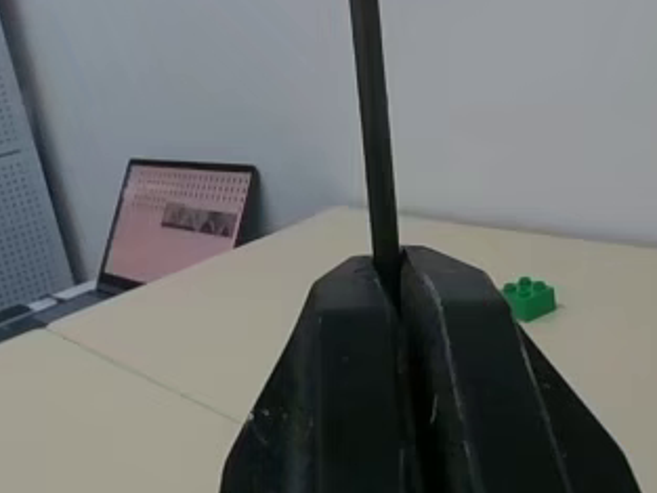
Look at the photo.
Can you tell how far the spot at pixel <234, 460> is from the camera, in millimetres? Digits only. 68
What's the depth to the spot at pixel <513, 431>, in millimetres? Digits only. 66
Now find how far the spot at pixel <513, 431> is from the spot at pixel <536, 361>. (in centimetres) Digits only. 1.0
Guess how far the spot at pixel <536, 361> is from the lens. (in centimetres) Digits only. 7.3
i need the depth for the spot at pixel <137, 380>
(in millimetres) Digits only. 665
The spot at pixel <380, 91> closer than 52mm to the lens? no
